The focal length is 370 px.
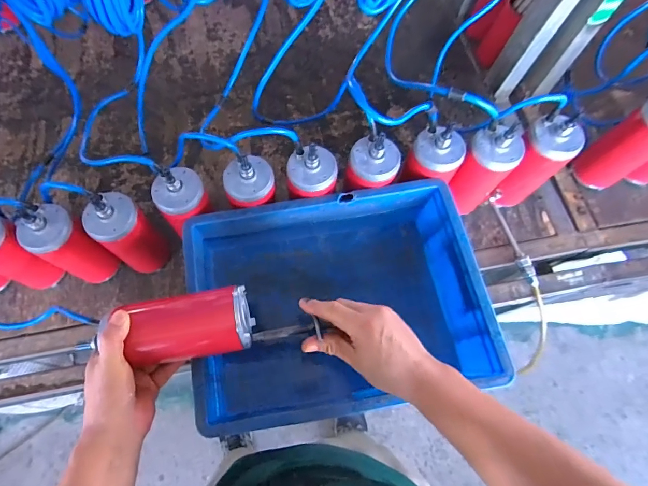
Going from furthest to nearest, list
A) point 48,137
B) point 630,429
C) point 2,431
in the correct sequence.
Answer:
point 630,429, point 2,431, point 48,137

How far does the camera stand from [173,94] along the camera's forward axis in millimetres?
805

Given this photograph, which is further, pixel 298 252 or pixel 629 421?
pixel 629 421

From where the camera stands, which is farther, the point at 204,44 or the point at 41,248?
the point at 204,44

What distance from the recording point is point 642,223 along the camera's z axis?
77.8 cm

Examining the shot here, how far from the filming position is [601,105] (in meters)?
0.90

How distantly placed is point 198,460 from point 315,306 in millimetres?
1099

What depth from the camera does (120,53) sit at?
2.698ft

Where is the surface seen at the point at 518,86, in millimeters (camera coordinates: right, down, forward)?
(381, -311, 782)

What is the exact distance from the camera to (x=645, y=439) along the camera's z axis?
135.8cm

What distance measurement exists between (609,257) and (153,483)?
68.25 inches

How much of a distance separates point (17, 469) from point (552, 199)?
1.72 meters

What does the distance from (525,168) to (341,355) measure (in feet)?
1.61

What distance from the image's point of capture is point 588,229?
0.74 metres

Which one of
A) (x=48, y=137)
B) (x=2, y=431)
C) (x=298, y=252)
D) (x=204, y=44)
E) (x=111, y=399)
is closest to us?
(x=111, y=399)

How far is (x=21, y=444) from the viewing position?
3.802 feet

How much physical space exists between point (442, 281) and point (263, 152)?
42.0cm

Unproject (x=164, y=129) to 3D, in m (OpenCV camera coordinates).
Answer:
(-0.348, -0.245, 0.766)

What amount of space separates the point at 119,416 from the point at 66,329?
321mm

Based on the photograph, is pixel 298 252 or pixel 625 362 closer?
pixel 298 252

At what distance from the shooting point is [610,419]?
4.511ft

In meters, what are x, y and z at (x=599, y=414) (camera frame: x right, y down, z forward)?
(0.929, 0.588, 1.378)

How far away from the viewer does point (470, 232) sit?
28.26 inches
